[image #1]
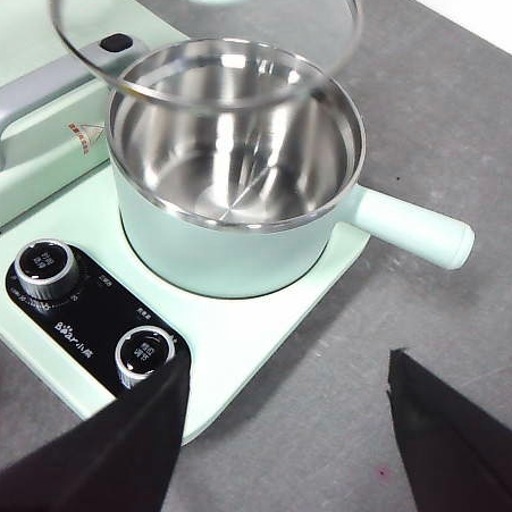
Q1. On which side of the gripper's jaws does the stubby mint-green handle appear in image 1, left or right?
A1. Right.

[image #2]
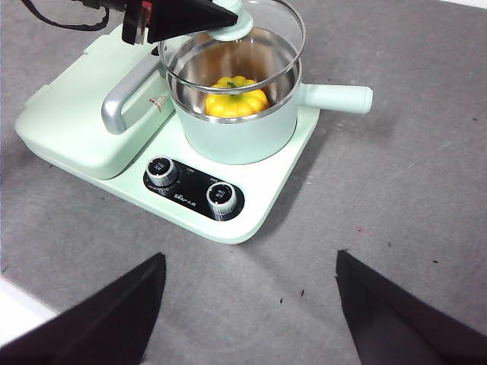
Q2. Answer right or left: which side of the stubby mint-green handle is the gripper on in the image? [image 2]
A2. Left.

